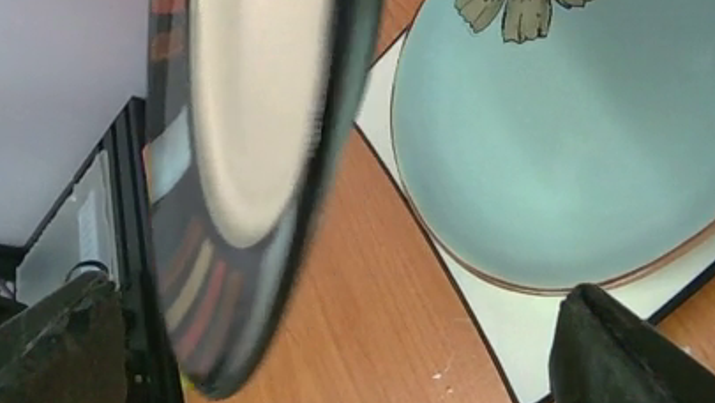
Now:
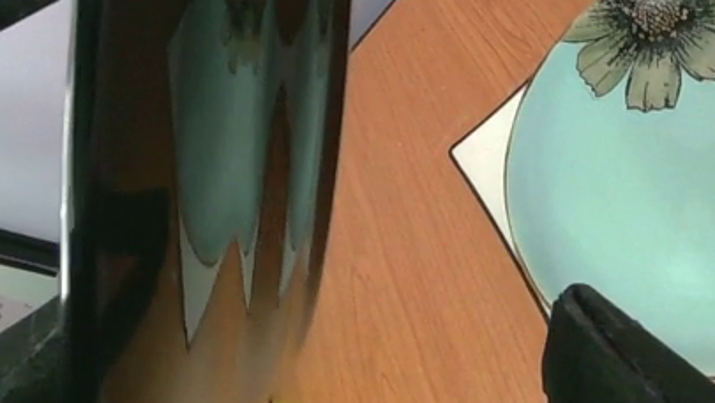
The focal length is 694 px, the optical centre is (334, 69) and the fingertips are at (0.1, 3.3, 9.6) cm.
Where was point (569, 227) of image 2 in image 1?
[451, 160]
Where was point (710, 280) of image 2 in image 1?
[581, 194]
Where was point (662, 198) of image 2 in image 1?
[537, 124]
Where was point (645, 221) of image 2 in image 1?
[522, 147]
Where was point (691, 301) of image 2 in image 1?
[565, 216]
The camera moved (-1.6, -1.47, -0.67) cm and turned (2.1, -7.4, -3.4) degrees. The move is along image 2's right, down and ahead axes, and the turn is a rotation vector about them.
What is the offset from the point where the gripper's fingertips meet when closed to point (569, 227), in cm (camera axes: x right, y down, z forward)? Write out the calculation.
Same point in image 1: (451, 160)
Lens distortion: small
With the camera's turn undone = (451, 160) rotated by (-2.1, 7.4, 3.4) degrees = (540, 199)
Shift in x = 540 - 569 = -29 px
Pixels from centre = 540 - 334 = 206 px
Depth = (focal length · move right - pixels from centre · move ahead) / shift = (694 · (-1.6) - 206 · (-0.67)) / (-29) = (-1110.4 - (-138.02)) / (-29) = -972.38 / (-29) = 33.5 cm
Right of the camera = (x - centre x) · depth / focal length = (569 - 334) · 33.5 / 694 = 11.3 cm
Down from the camera = (y - centre y) · depth / focal length = (227 - 69) · 33.5 / 694 = 7.6 cm
Offset = (right, down, depth) - fingertips = (11.3, 7.6, 33.5) - (0.1, 3.3, 9.6) = (11.2, 4.3, 23.9) cm
Between the fingers? no
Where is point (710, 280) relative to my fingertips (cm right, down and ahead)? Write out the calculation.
Same point in image 1: (581, 194)
Lens distortion: small
With the camera's turn undone = (581, 194) rotated by (-2.1, 7.4, 3.4) degrees = (681, 247)
Shift in y = 247 - 280 = -33 px
Pixels from centre = 247 - 69 = 178 px
Depth = (focal length · move down - pixels from centre · move ahead) / shift = (694 · (-1.47) - 178 · (-0.67)) / (-33) = (-1020.18 - (-119.26)) / (-33) = -900.92 / (-33) = 27.3 cm
Right of the camera ≈ 15.0 cm
Down from the camera ≈ 8.4 cm
Offset = (right, down, depth) - fingertips = (15.0, 8.4, 27.3) - (0.1, 3.3, 9.6) = (14.9, 5.1, 17.7) cm
Between the fingers? no
